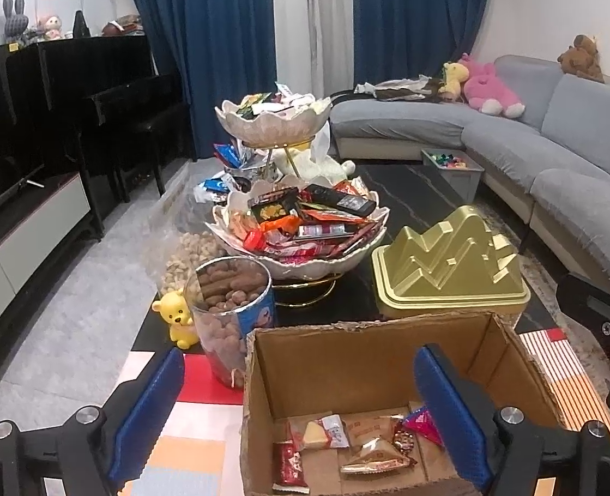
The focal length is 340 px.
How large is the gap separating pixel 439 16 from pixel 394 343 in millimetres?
2704

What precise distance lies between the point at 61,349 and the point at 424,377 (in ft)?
4.120

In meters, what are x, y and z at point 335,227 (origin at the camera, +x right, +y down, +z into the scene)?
(0.043, -0.030, 0.471)

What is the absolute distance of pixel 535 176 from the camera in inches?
41.77

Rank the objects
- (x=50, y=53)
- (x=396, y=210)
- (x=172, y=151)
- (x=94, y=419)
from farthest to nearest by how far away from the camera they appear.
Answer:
(x=172, y=151) > (x=50, y=53) > (x=396, y=210) > (x=94, y=419)

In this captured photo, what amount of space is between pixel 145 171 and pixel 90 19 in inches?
51.99

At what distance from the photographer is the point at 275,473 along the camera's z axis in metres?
0.274

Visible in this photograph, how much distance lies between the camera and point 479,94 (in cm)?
187.8

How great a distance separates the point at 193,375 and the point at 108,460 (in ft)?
1.240

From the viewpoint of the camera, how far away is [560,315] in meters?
0.932

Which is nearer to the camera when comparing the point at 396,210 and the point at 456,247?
the point at 456,247

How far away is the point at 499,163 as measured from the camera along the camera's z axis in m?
1.314

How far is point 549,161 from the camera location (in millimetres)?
1067

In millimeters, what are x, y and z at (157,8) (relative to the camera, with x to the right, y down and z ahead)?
(-1121, -1855, 1908)

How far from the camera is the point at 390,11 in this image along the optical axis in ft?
6.576

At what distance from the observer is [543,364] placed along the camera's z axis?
0.373 m

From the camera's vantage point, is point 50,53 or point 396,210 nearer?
point 396,210

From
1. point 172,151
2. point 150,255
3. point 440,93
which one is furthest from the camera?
point 172,151

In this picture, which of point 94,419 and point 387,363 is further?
point 387,363

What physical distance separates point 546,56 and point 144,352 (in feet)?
9.172

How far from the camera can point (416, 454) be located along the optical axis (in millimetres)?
291

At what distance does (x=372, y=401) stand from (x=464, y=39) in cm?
278.3

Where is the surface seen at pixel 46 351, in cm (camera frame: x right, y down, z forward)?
(-93.4, 36.6, 90.2)
